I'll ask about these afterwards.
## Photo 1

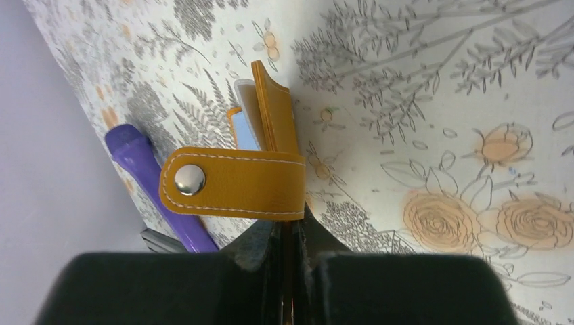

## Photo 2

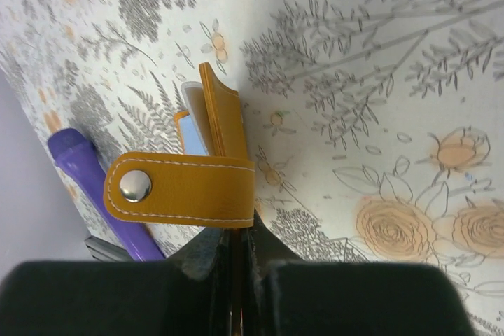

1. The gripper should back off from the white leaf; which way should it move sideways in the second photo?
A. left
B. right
A
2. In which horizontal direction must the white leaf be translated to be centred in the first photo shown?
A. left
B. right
A
